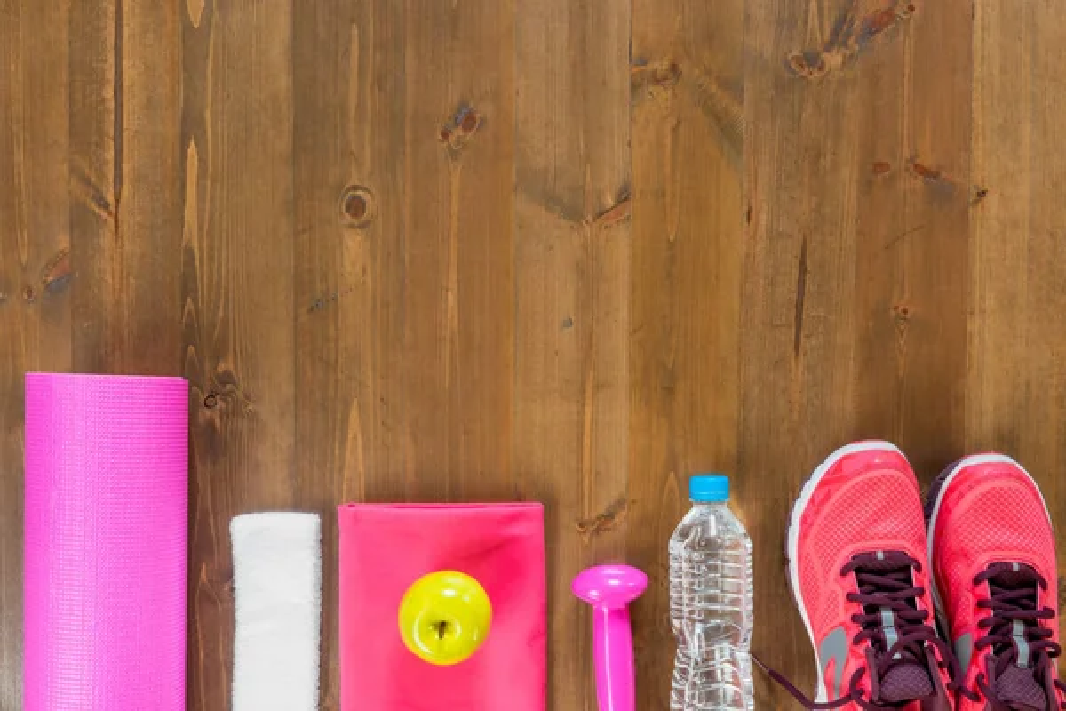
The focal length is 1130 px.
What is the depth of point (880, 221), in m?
0.98
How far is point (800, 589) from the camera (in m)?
0.96
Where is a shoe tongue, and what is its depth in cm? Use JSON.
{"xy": [908, 660], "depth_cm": 92.7}
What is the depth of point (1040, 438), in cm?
98.2
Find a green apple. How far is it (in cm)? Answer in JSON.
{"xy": [445, 617], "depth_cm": 87.3}
